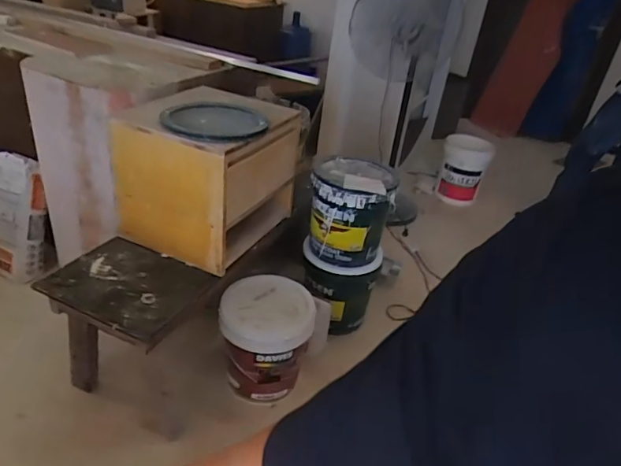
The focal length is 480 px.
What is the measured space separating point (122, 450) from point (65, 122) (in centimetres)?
106.5

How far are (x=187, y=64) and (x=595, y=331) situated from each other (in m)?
2.090

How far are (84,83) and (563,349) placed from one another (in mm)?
1775

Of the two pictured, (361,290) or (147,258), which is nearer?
(147,258)

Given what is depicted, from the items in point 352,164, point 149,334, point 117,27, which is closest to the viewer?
point 149,334

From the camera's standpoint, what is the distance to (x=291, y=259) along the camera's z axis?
6.860ft

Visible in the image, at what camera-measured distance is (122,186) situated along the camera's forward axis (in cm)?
148.4

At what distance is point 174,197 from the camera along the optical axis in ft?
4.645

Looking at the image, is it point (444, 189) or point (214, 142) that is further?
point (444, 189)

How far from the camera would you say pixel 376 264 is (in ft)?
5.670

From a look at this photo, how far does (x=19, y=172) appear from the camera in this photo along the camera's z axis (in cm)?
189.5

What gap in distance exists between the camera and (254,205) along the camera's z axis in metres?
1.480

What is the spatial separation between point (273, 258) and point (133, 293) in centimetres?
79.6

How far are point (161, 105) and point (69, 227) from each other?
71.2 centimetres

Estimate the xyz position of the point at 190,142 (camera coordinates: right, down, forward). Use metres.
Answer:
(-0.319, -0.240, 1.265)

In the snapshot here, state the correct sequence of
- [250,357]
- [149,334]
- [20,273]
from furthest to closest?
1. [20,273]
2. [250,357]
3. [149,334]

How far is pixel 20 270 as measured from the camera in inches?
76.60

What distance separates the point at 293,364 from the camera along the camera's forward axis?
1501mm

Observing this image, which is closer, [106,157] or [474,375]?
[474,375]

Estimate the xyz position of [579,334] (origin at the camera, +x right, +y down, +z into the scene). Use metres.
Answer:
(0.111, 0.042, 0.196)

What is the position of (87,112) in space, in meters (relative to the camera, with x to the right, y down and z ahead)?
(-0.756, -0.407, 1.613)

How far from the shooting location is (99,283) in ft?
4.446

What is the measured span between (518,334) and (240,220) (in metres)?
1.310
